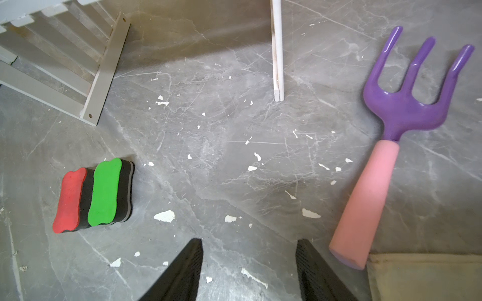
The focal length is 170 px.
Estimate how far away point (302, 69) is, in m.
0.21
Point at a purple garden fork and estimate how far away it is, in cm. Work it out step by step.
Location: (404, 114)
Endpoints: (340, 261), (432, 36)
Size in pixels = √((432 - 340)² + (261 - 36)²) = 243 px
Actual size ≈ 21.5 cm
Distance from the camera = focal length · actual size / size in pixels = 170 · 21.5 / 243 = 15.0 cm
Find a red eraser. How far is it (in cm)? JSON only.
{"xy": [77, 182], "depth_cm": 21.1}
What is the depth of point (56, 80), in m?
0.23
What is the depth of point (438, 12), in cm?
19.4
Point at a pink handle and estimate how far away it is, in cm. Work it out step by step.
Location: (350, 245)
Endpoints: (344, 263), (384, 140)
Size in pixels = √((384 - 344)² + (263 - 140)²) = 129 px
Actual size ≈ 10.4 cm
Distance from the camera = focal length · actual size / size in pixels = 170 · 10.4 / 129 = 13.7 cm
